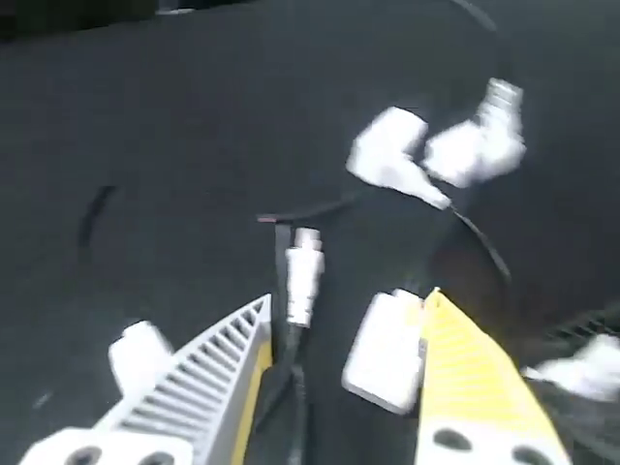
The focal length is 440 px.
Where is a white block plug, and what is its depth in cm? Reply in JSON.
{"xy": [383, 357], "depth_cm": 20.3}
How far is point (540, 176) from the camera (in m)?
0.288
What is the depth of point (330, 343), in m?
0.226
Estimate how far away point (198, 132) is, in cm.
31.2
